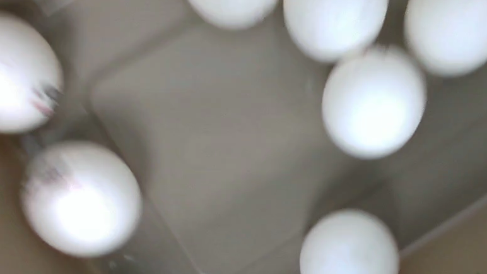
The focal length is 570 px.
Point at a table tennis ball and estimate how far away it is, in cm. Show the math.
Location: (349, 256)
Edges: (299, 262), (398, 262)
Apparent size = 398 − 299 = 99 px
Actual size ≈ 4.2 cm
Distance from the camera = focal length × actual size ÷ apparent size = 570 × 4.2 ÷ 99 = 24.2 cm
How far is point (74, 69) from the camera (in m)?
0.239
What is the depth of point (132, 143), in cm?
24.5
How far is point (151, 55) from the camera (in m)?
0.243
